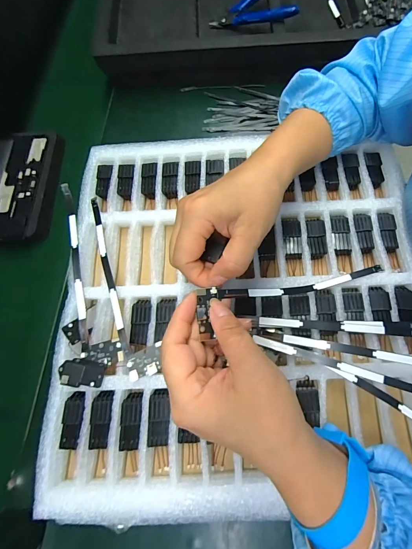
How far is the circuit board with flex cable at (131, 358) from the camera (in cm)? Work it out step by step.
Edges: (95, 197), (143, 377)
Physical span ≈ 17.6 cm
Apparent span = √((143 - 95)² + (377 - 197)²) = 186 px
Focal length ≈ 310 px
Depth = focal length × physical span / apparent span = 310 × 17.6 / 186 = 29.3 cm
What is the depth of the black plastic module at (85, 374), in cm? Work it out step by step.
Edges: (58, 372), (105, 372)
Physical span ≈ 4.1 cm
Apparent span = 105 - 58 = 47 px
Depth = focal length × physical span / apparent span = 310 × 4.1 / 47 = 27.0 cm
